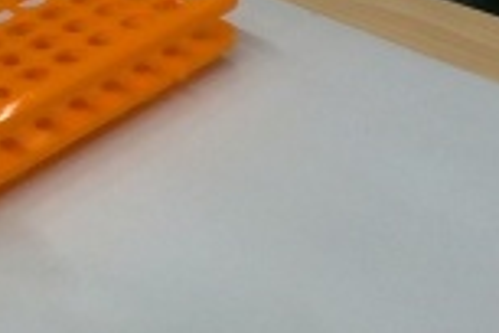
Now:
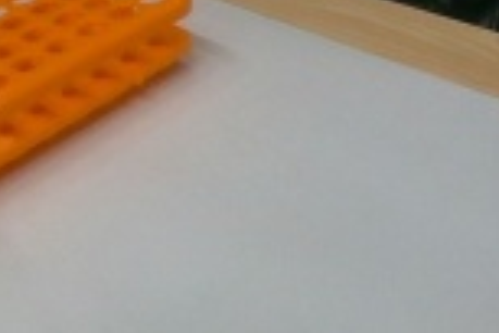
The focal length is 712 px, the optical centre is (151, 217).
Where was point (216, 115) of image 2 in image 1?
[261, 115]
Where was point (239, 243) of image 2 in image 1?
[287, 253]
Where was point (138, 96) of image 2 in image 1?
[179, 91]
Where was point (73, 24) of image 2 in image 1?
[115, 15]
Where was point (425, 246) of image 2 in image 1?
[484, 264]
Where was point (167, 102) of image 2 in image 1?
[210, 99]
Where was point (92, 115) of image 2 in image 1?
[132, 111]
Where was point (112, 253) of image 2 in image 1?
[154, 258]
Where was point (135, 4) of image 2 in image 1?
out of view
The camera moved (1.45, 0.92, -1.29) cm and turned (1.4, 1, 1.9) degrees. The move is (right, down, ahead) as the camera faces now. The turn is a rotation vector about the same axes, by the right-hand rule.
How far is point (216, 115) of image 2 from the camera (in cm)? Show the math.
In image 1: (261, 115)
Lens distortion: small
With the camera's turn undone = (261, 115) rotated by (-1.4, -1, -1.9) degrees = (245, 130)
Shift in x = 245 - 216 = 29 px
Pixels from centre = 245 - 151 = 94 px
Depth = (focal length * move right - pixels from centre * move ahead) / shift = (712 * 1.45 - 94 * (-1.29)) / 29 = (1032.4 - (-121.26)) / 29 = 1153.66 / 29 = 39.8 cm
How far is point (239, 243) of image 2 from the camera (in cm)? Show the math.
In image 1: (287, 253)
Lens distortion: small
With the camera's turn undone = (287, 253) rotated by (-1.4, -1, -1.9) degrees = (276, 266)
Shift in x = 276 - 239 = 37 px
Pixels from centre = 276 - 151 = 125 px
Depth = (focal length * move right - pixels from centre * move ahead) / shift = (712 * 1.45 - 125 * (-1.29)) / 37 = (1032.4 - (-161.25)) / 37 = 1193.65 / 37 = 32.3 cm
